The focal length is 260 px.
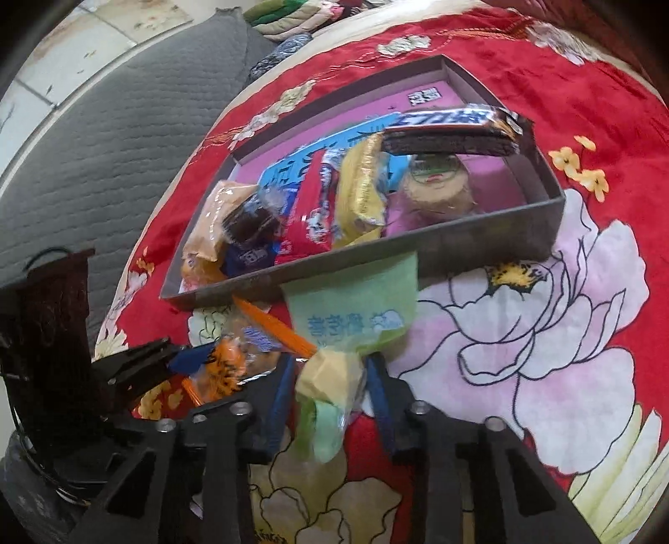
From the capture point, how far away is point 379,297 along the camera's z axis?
0.356 feet

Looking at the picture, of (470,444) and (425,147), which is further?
(425,147)

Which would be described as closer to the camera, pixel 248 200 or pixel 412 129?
pixel 412 129

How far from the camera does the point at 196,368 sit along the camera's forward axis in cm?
15.5

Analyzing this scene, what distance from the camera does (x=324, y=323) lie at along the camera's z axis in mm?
128

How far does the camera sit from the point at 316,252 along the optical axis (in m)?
0.143

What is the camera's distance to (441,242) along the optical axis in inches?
3.67

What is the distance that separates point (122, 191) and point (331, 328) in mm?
787

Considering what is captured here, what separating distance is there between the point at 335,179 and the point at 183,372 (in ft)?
0.541

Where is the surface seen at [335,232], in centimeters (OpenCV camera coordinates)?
(0.2, -3.1, 13.0)

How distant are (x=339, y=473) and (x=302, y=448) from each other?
0.076 ft

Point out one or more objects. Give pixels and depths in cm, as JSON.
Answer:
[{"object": "green candy packet", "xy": [356, 310], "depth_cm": 11.6}]

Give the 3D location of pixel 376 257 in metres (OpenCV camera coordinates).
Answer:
(0.019, -0.015, 0.107)

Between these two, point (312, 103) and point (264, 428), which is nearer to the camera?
point (264, 428)

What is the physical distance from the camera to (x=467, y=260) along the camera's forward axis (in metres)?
0.100

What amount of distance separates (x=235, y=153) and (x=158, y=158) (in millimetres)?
572

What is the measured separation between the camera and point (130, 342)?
11.36 inches

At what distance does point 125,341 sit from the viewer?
11.73 inches
